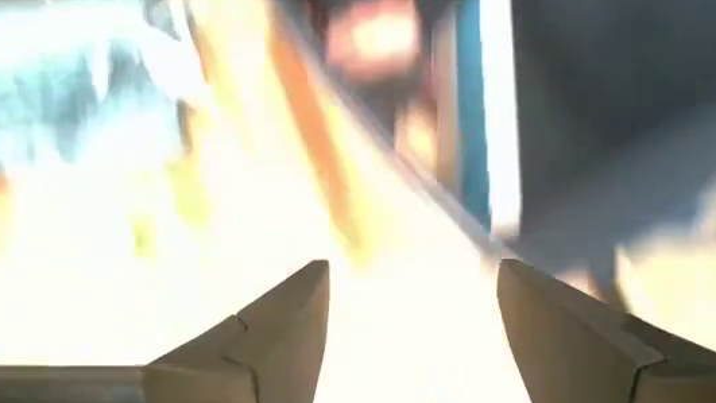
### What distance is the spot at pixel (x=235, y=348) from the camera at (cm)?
6.3 cm

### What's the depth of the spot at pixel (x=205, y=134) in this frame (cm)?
44.1 cm

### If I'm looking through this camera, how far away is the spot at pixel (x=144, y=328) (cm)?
38.0 cm

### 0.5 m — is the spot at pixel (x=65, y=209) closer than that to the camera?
yes

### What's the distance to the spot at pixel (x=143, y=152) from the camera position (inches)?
16.1 in

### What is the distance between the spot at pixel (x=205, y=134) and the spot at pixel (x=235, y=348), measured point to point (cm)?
41.1 cm

